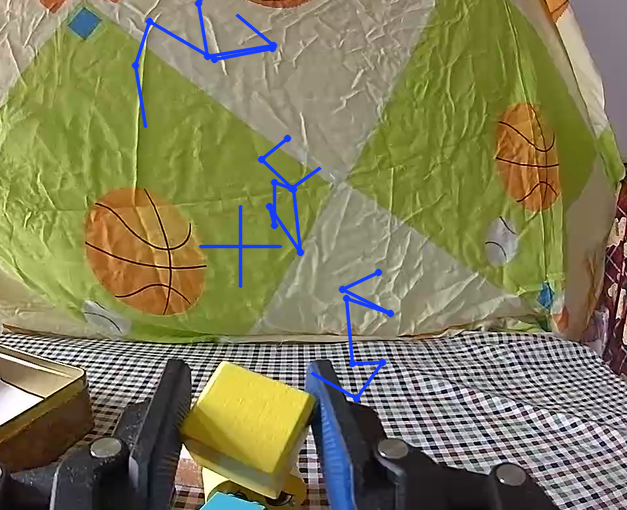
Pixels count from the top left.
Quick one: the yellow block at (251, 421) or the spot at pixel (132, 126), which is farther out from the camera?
the spot at pixel (132, 126)
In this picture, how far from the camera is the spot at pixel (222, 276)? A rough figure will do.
about 48 centimetres
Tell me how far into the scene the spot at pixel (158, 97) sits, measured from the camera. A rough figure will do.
about 43 centimetres
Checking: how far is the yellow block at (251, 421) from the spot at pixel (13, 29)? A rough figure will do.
about 59 centimetres
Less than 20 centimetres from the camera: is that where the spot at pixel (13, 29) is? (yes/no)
no
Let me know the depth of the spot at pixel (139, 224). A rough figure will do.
about 45 centimetres
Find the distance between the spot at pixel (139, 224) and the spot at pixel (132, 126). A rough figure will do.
about 12 centimetres
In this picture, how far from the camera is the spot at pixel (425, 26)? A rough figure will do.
about 49 centimetres
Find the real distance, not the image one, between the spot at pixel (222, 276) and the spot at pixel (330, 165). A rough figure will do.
about 19 centimetres
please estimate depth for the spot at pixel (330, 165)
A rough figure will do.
about 48 centimetres
